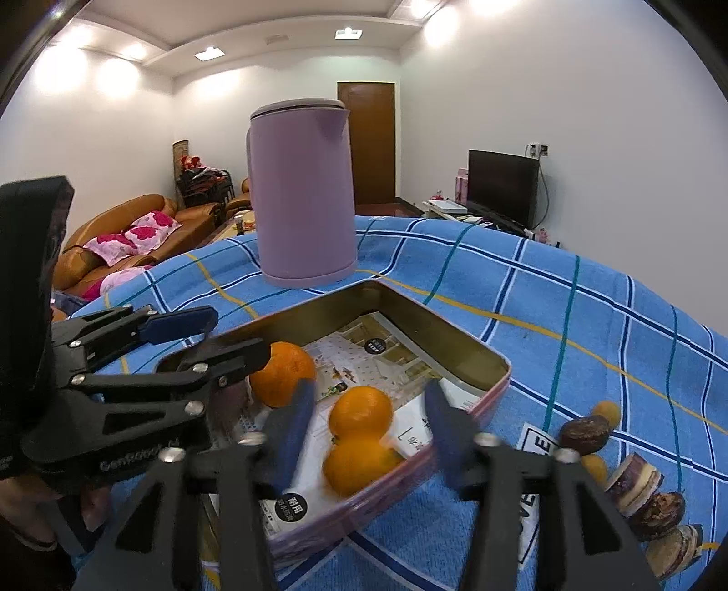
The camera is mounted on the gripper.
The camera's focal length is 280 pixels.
Does the camera see the blue cloth at pixel [569, 309] from a shorter distance than the tin tray at pixel [455, 346]? (yes/no)
Answer: no
quick q: pixel [297, 387] under 2.3 inches from the cam? (yes/no)
Answer: no
Find the distance between pixel [216, 123] and the camera. Give it in inches.
Answer: 118.0
So how far away from us is pixel [557, 296] in this picture? Give it in inches.
Answer: 10.0
Of the two, pixel [393, 186] and pixel [547, 135], which one is farther back?
Answer: pixel [393, 186]
Pixel [287, 85] vs pixel [224, 322]: is the first one farther from the camera? (yes/no)
Answer: yes
How far is it from the blue cloth at pixel [569, 309] over to the tin tray at pixel [455, 346]? Give it in inches.
Answer: 6.4
